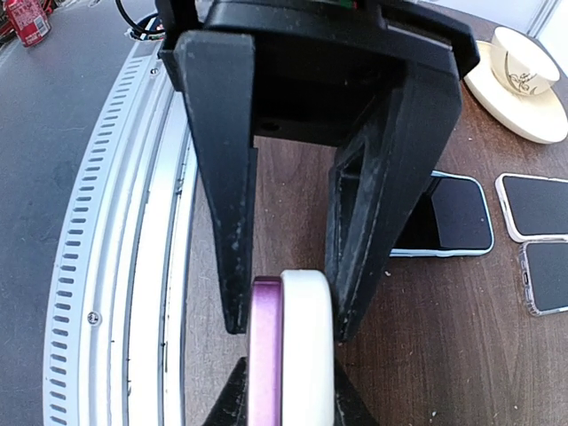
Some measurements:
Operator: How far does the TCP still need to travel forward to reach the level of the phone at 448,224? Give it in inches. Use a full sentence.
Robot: The along-axis distance from the fingertips to the phone at 448,224 works out to 5.8in.
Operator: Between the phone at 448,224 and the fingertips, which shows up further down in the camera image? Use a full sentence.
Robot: In the camera image, the fingertips appear further down.
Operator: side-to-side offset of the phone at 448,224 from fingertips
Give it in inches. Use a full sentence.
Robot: Lining my fingers up with the phone at 448,224 takes a sideways move of 5.3in right.
